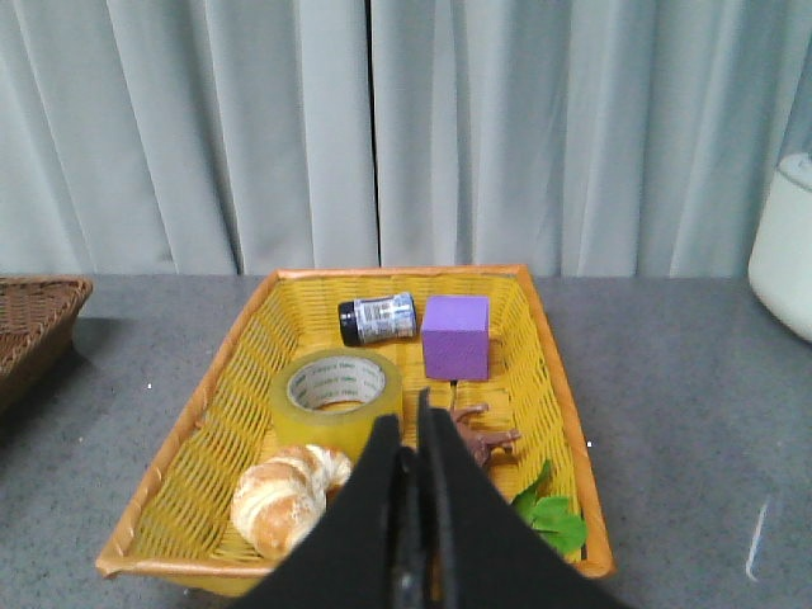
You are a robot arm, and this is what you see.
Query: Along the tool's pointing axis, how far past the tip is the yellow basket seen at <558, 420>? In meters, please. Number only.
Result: 0.304
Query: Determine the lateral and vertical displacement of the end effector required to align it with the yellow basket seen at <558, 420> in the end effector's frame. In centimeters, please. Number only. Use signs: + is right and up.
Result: (+11.1, -18.3)
